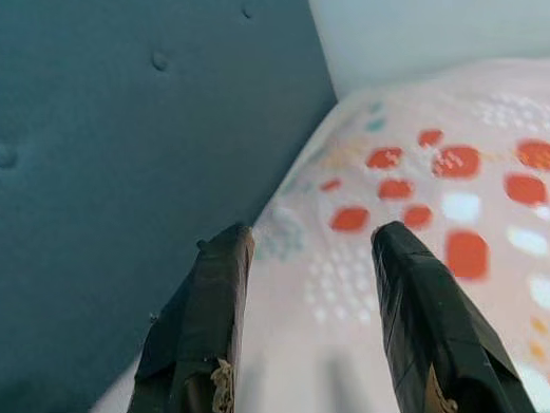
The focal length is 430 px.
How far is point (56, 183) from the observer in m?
0.407

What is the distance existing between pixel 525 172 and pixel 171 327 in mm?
303

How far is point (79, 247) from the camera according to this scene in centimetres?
42.8

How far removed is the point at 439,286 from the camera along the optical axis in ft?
0.258

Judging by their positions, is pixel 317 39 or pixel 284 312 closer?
pixel 284 312

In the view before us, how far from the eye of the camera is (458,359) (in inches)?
2.59

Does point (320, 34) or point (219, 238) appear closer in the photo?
point (219, 238)

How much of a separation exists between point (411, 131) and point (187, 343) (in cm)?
35.0

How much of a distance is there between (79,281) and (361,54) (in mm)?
666

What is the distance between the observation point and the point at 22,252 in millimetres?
383

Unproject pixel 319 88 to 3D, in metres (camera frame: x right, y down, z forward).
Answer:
(0.094, -0.251, 0.901)

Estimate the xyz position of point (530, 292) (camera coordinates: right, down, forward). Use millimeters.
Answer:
(131, 44, 223)

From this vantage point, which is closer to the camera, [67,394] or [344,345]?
[344,345]

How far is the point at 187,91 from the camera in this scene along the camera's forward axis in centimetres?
55.3

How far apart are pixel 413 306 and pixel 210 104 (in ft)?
1.806

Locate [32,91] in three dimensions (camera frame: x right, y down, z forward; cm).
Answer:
(-22.3, -10.6, 38.5)

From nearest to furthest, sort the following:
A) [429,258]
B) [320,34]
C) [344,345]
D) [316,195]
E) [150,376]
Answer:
[150,376], [429,258], [344,345], [316,195], [320,34]

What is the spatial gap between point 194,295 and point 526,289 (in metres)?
0.208

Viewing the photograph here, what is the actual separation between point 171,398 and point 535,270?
0.752ft

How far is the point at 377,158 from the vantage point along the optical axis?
1.184 feet

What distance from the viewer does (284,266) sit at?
0.295 meters

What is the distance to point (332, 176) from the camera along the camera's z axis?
36.9 cm

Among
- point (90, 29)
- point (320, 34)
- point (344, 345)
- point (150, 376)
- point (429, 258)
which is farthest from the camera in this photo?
point (320, 34)
